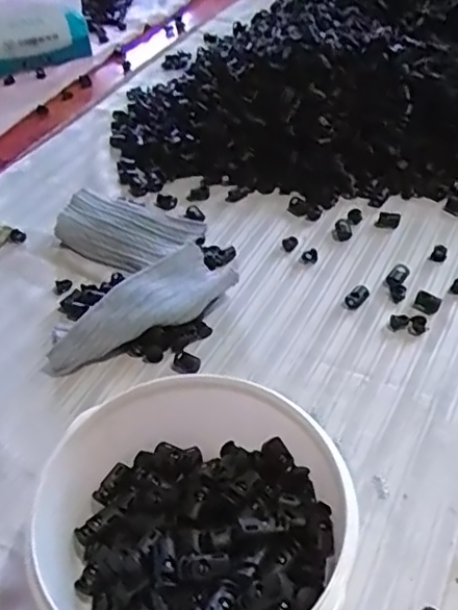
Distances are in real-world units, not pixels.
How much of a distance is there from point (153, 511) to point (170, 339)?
15.7cm

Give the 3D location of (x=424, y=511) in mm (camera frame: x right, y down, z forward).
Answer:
(121, 128, 361)

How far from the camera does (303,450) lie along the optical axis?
34.2 centimetres

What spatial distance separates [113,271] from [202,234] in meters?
0.09

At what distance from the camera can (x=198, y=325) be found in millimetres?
473

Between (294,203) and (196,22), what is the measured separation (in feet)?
1.80

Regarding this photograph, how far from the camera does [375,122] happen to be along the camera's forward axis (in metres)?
0.60

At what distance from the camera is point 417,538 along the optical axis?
34.9 cm

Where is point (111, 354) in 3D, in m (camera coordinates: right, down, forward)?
(-0.092, 0.039, 0.460)

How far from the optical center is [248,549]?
0.30 meters

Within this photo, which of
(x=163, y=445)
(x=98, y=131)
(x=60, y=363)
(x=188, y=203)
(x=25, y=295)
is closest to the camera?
(x=163, y=445)

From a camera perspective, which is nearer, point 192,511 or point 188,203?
point 192,511

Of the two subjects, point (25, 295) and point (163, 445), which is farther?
point (25, 295)

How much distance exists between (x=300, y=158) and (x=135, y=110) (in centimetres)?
24.0

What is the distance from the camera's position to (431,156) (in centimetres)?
58.9

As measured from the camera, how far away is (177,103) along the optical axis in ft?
2.28

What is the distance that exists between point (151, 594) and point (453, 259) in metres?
0.38

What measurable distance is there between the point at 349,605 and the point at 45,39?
2.853 ft

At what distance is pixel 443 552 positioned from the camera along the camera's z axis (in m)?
0.34

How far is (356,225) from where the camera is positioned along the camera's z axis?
561 mm

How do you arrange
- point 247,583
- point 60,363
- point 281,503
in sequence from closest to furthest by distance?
point 247,583 < point 281,503 < point 60,363

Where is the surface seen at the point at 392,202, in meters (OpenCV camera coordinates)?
(0.159, -0.099, 0.583)

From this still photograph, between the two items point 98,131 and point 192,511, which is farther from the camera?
point 98,131
